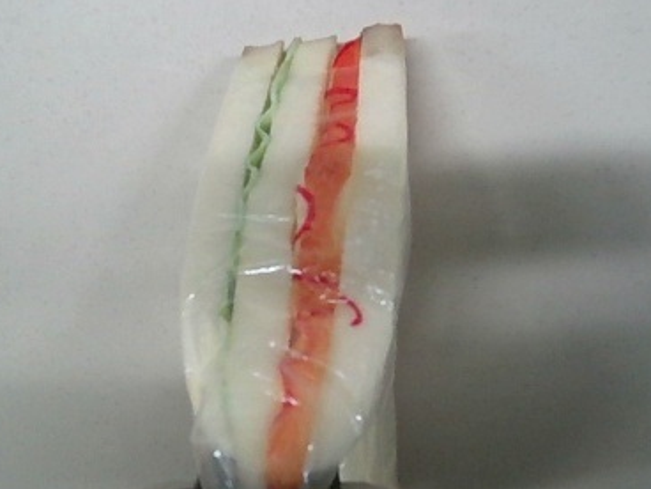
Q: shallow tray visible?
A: no
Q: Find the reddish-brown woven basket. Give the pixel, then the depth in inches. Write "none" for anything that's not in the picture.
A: none
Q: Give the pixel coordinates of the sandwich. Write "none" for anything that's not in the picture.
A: (301,259)
